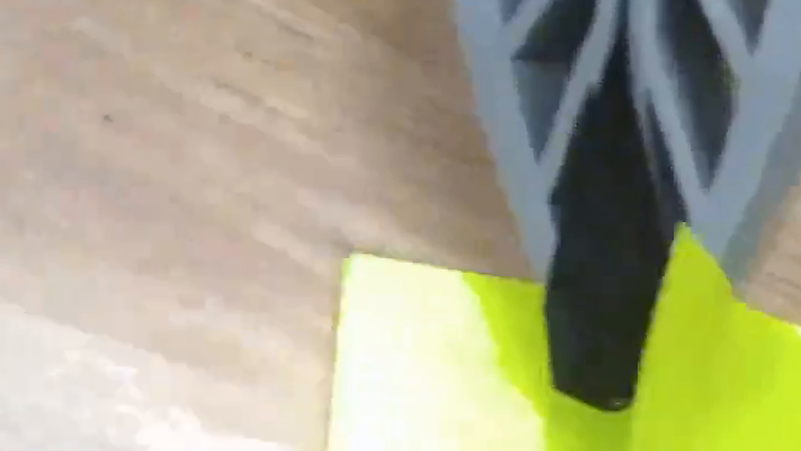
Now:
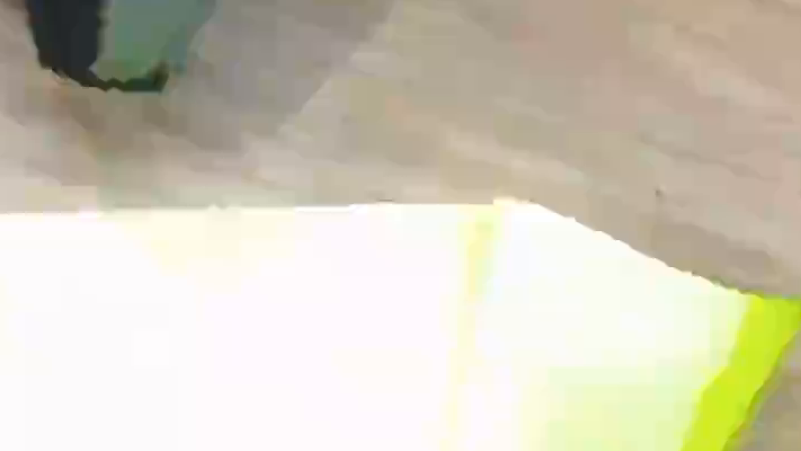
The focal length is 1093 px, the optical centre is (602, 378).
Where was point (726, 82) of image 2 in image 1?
out of view
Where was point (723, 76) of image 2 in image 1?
out of view
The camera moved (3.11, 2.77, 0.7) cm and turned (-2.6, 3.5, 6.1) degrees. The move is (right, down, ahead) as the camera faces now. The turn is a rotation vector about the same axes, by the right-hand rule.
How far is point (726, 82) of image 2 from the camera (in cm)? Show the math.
In image 1: out of view, so can't triangulate
Depth by eye ≈ 16.9 cm
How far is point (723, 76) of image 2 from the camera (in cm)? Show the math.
In image 1: out of view, so can't triangulate
Depth by eye ≈ 16.9 cm
